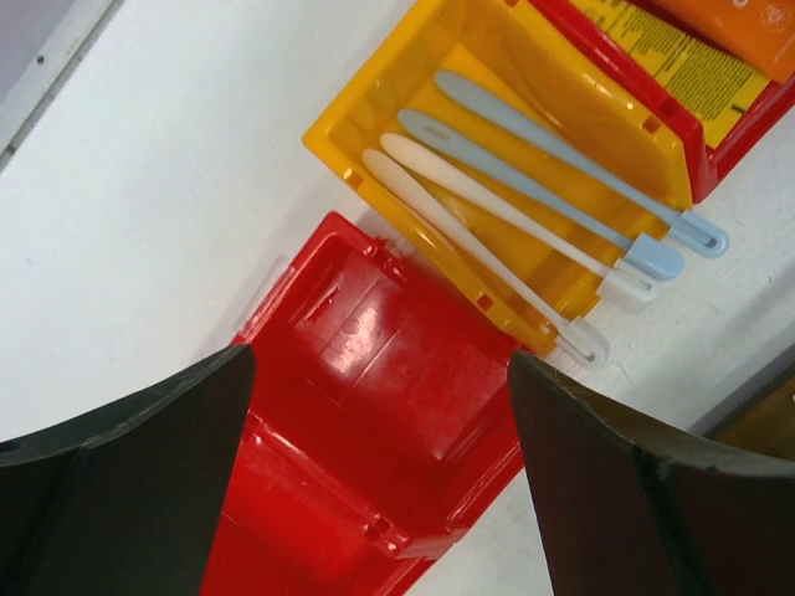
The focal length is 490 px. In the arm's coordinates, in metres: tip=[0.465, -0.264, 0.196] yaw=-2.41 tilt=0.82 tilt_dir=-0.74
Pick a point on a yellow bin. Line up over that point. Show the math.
Yellow bin: pixel (501, 44)
Spot straight below the gripper: (417, 309)
Gap right in the picture ≈ 0.047 m
Gap up in the picture ≈ 0.148 m
Picture right, in the arm's axes = (cos(yaw), sin(yaw)) = (cos(-2.41), sin(-2.41)) = (-0.744, -0.668)
Picture up, in the arm's axes = (-sin(yaw), cos(yaw)) = (0.668, -0.744)
Move = gap right × picture right + gap up × picture up = 0.047 × (-0.744, -0.668) + 0.148 × (0.668, -0.744) = (0.064, -0.142) m
New position = tip + move = (0.465, -0.264) + (0.064, -0.142) = (0.529, -0.406) m
Distance to move = √(0.064² + (-0.142)²) = 0.156 m
Lined up before the move (within 0.02 m)? 0.156 ≥ 0.02, so no
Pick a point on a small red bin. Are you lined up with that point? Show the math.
Small red bin: pixel (379, 446)
Spot straight below the gripper: (417, 309)
Gap right in the picture ≈ -0.024 m
Gap up in the picture ≈ -0.091 m
Picture right, in the arm's axes = (cos(yaw), sin(yaw)) = (cos(-2.41), sin(-2.41)) = (-0.744, -0.668)
Picture up, in the arm's axes = (-sin(yaw), cos(yaw)) = (0.668, -0.744)
Move = gap right × picture right + gap up × picture up = -0.024 × (-0.744, -0.668) + (-0.091) × (0.668, -0.744) = (-0.043, 0.084) m
New position = tip + move = (0.465, -0.264) + (-0.043, 0.084) = (0.422, -0.180) m
Distance to move = √((-0.043)² + 0.084²) = 0.094 m
Lined up (within 0.02 m)? 0.094 ≥ 0.02, so no
